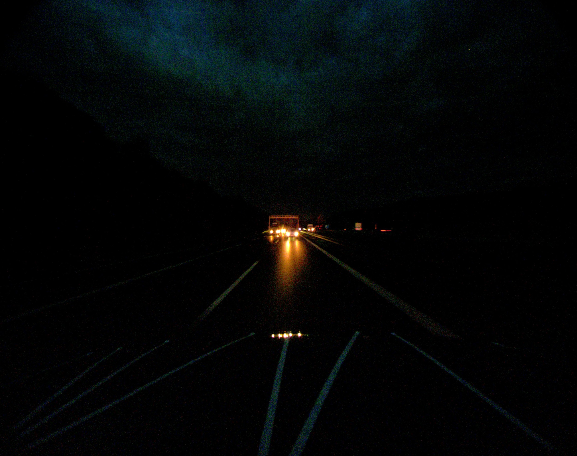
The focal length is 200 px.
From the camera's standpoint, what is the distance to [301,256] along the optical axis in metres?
11.9

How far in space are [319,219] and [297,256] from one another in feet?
38.8

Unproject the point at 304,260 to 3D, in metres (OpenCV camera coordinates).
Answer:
(0.75, 1.51, 10.18)

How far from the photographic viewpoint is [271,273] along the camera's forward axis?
7542mm

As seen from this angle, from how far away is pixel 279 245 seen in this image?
19.3 meters

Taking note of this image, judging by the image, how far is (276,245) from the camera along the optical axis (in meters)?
19.4

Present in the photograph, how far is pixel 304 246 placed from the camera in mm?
17742

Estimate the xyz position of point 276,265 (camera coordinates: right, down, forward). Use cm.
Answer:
(-59, 157, 918)

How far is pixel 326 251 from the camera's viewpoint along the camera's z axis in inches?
533

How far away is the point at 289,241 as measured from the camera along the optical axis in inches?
927

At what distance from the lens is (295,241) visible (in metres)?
24.6

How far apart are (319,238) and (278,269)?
16.7 metres

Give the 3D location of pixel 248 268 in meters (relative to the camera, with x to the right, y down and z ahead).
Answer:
(-1.77, 1.62, 8.66)

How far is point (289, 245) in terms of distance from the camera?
769 inches
